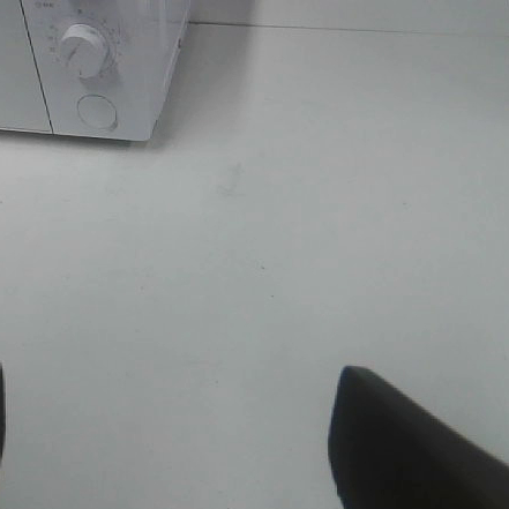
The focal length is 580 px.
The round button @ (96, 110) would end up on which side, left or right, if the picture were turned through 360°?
Left.
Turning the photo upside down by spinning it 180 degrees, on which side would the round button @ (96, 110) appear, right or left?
Right.
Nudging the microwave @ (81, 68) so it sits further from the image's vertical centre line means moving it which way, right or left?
Left.
